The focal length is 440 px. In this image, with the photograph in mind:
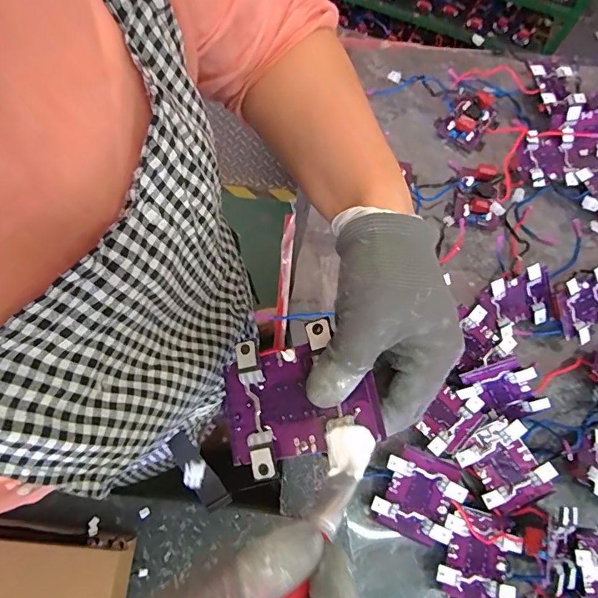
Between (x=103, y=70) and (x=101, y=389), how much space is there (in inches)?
6.02

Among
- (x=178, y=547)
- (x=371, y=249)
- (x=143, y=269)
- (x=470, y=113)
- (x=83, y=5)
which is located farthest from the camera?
(x=470, y=113)

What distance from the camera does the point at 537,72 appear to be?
753 millimetres

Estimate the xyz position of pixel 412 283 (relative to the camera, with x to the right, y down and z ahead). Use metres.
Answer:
(0.058, -0.007, 0.236)

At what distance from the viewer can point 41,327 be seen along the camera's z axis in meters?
0.177

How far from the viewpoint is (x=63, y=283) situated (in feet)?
0.565

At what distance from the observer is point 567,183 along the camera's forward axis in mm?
707

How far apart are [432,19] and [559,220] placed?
39.10 inches

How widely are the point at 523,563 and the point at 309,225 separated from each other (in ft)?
1.689

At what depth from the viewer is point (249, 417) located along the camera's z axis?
27.9 cm

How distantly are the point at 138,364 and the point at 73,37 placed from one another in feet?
0.539

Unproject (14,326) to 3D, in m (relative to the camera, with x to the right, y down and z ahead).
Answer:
(-0.113, 0.011, 0.165)

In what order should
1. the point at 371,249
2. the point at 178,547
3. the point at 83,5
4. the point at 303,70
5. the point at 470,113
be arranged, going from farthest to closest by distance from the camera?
the point at 470,113 → the point at 178,547 → the point at 303,70 → the point at 371,249 → the point at 83,5

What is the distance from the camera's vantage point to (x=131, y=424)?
236mm

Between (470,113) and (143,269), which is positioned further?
(470,113)

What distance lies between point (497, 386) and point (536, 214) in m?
0.306

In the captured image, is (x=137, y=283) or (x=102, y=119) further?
(x=137, y=283)

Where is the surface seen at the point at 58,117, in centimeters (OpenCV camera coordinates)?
(-9.9, -7.5, 17.6)

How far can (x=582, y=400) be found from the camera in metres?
0.622

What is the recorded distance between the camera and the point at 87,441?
0.207m

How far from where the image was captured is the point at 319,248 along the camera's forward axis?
25.79 inches

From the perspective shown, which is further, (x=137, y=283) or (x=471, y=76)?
(x=471, y=76)

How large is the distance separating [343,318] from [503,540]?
16.90 inches
